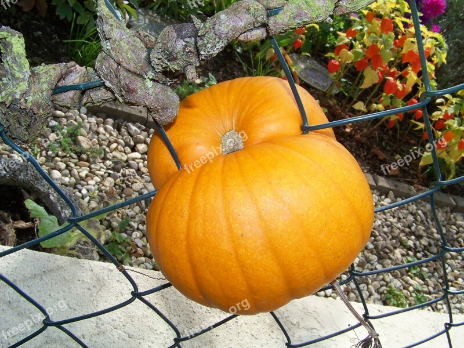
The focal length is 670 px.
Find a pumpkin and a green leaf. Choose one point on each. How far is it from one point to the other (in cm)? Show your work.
Pumpkin: at (254, 199), depth ≈ 43.5 cm
Green leaf: at (50, 228), depth ≈ 65.3 cm
Offset across the image ≈ 19.6 cm
Depth offset = 65.3 − 43.5 = 21.8 cm
Distance = √(offset across the image² + depth offset²) = √(19.6² + 21.8²) = 29.3 cm
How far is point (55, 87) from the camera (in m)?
0.39
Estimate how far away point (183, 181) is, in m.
0.45
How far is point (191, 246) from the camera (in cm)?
44.4
